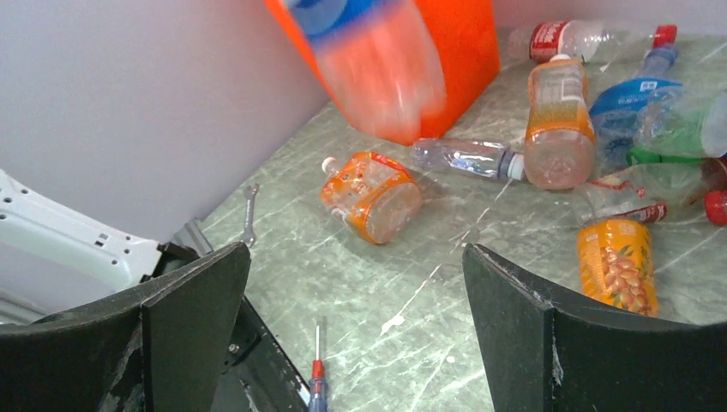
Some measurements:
After a quarter turn to the right, which edge would the white cap @ 516,169 be closer to, the top or bottom? bottom
To shift the view from the white cap @ 516,169 toward the bottle @ 369,192, should the camera pan left or right? left
